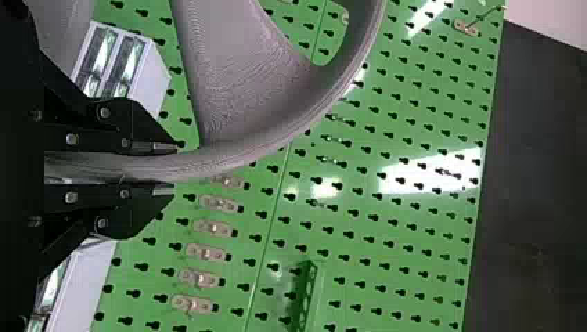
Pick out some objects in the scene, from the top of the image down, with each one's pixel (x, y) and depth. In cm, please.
green pegboard panel: [152, 20], 62.4 cm
metal pegboard hook: [470, 29], 78.5 cm
green pegboard panel: [366, 222], 67.0 cm

